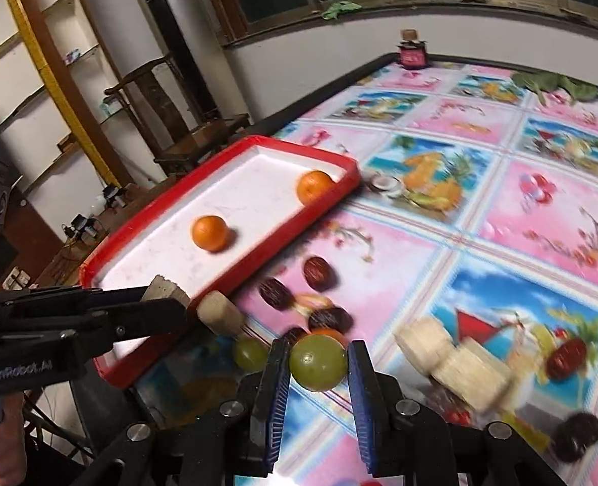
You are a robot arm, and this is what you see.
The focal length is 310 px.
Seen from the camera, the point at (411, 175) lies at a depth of 295 millimeters.
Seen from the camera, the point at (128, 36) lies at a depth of 1416 millimeters.
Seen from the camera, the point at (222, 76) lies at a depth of 1804 millimeters.
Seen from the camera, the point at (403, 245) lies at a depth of 234 millimeters.
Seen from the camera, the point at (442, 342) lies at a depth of 144 millimeters.
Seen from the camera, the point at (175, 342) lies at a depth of 235 millimeters.
